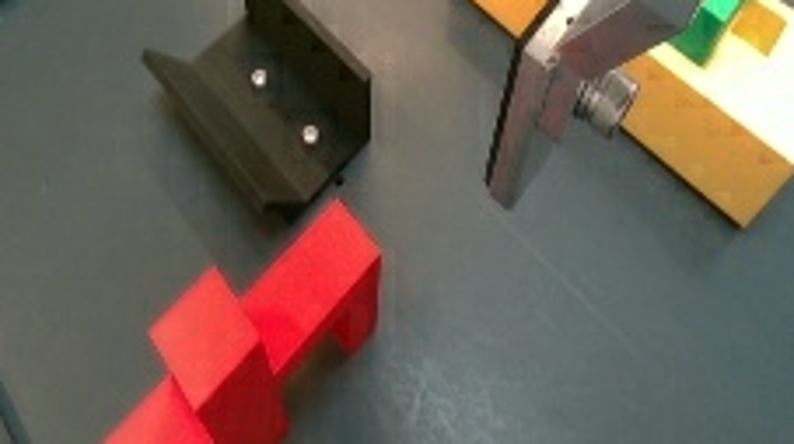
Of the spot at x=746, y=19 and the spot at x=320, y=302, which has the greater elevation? The spot at x=320, y=302
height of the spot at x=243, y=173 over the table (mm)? 37 mm
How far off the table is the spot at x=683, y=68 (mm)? 53 mm
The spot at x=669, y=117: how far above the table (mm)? 30 mm
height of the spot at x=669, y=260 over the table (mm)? 0 mm
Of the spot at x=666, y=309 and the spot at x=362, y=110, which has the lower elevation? The spot at x=666, y=309
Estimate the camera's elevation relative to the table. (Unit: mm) 291 mm
